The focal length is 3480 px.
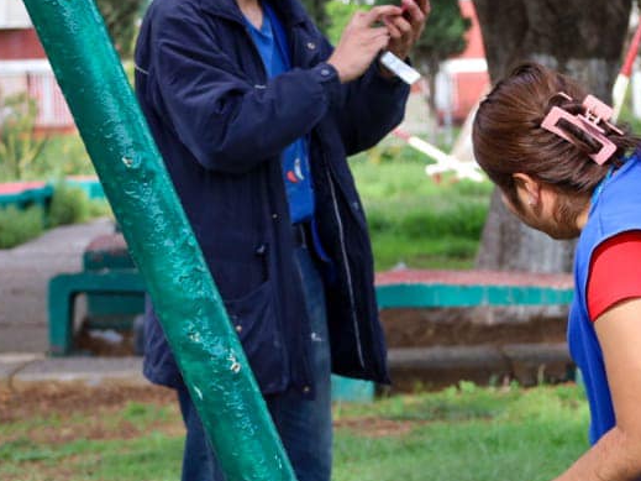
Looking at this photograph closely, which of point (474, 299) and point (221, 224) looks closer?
point (221, 224)

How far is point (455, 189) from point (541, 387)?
25635 mm

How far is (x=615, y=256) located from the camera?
462 cm

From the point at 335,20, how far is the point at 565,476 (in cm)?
5531

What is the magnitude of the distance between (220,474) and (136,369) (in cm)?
1049

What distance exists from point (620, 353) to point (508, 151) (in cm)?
44

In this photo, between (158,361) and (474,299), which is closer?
(158,361)

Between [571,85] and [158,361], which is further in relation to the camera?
[158,361]

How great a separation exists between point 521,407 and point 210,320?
938cm

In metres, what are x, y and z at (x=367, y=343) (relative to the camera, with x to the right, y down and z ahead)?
(0.10, 0.21, 7.13)

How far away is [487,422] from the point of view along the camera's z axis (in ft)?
45.5

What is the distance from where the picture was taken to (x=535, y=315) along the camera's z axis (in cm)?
1932

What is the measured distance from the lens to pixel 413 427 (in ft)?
46.3

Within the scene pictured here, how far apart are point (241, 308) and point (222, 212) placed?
19cm

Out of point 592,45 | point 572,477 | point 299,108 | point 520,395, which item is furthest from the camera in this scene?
point 592,45

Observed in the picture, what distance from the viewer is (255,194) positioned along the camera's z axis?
21.9ft

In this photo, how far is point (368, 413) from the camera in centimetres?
1486

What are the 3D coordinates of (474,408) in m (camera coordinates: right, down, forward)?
(0.65, 0.71, 14.65)

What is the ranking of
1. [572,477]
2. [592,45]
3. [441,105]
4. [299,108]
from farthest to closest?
[441,105], [592,45], [299,108], [572,477]

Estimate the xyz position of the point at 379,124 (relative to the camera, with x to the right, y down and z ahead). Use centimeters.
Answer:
(12, -24, 729)

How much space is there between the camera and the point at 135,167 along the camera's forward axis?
16.0ft

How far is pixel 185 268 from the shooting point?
496 centimetres

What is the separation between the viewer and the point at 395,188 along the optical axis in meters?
42.7
